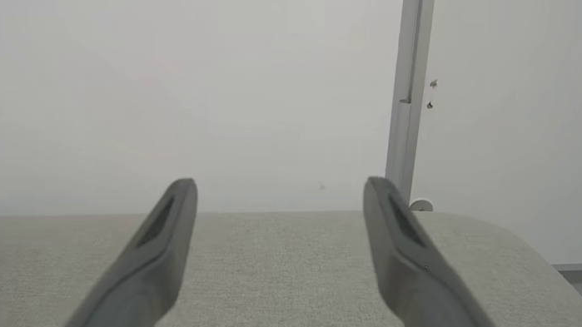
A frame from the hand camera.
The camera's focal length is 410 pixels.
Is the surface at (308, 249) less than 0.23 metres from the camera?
no
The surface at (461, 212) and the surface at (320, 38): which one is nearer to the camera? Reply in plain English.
That's the surface at (320, 38).
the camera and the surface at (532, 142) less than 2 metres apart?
yes
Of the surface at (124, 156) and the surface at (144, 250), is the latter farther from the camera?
no
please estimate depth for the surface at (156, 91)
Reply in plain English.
Its depth is about 0.595 metres.
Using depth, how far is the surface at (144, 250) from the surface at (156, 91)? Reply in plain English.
roughly 0.545 metres
